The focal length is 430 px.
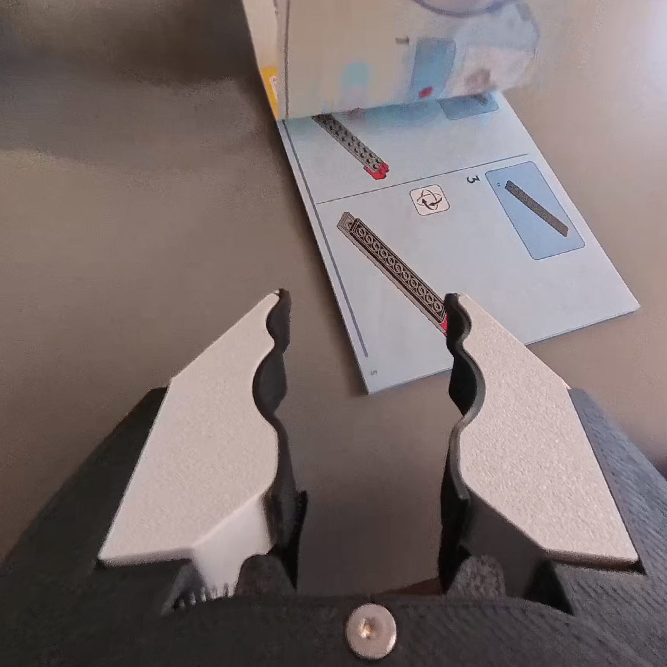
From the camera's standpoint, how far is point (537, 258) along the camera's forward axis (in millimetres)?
190

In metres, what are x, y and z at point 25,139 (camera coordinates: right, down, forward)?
(-0.154, -0.099, 0.235)

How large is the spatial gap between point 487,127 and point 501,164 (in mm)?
26

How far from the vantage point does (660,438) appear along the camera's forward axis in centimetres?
15.5

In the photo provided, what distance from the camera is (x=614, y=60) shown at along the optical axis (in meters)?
0.243

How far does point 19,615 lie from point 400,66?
0.729ft

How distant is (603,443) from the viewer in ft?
0.252

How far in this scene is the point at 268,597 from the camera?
2.21 inches

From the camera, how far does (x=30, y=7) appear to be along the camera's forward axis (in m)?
0.281

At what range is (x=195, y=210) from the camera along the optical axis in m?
0.212

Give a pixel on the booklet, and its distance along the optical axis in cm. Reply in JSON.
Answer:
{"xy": [462, 248], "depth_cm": 19.4}

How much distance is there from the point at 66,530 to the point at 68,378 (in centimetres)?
12.9

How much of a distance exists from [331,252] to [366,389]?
0.218 ft

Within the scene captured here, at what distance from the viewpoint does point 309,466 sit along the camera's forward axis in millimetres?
160

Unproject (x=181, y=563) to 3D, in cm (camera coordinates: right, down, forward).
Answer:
(-2.1, 3.3, 6.3)
